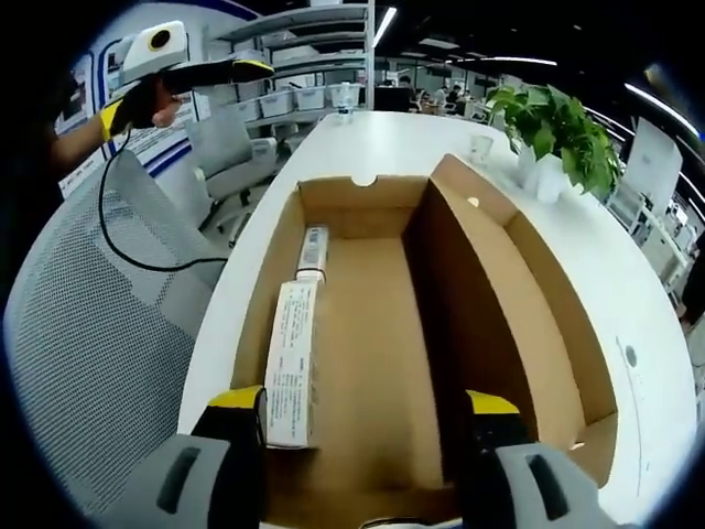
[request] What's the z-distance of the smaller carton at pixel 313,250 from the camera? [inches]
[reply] About 9.7 inches from the camera.
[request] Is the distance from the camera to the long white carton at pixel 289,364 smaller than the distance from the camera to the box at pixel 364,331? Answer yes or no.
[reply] Yes
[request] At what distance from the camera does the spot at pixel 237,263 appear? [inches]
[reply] I'd say 11.0 inches.
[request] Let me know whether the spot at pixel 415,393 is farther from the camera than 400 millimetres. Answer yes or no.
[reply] No
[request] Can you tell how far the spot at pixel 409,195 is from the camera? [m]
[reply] It's 0.256 metres away.
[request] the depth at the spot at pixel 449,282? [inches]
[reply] It's roughly 7.7 inches from the lens.
